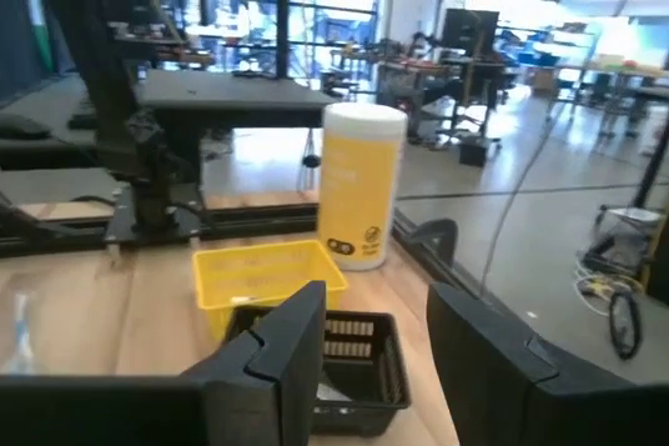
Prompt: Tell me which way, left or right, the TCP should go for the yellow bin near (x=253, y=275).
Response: Left

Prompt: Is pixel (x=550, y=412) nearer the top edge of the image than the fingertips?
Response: No

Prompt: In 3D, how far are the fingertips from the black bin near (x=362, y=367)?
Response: 316 mm

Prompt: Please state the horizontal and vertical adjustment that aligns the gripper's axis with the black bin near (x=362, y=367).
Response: Right: 6 mm / down: 216 mm

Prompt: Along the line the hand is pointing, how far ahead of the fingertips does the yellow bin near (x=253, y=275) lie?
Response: 356 mm

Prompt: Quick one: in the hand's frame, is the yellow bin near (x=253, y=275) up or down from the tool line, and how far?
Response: Down: 177 mm

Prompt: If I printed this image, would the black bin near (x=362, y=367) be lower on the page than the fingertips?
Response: Yes

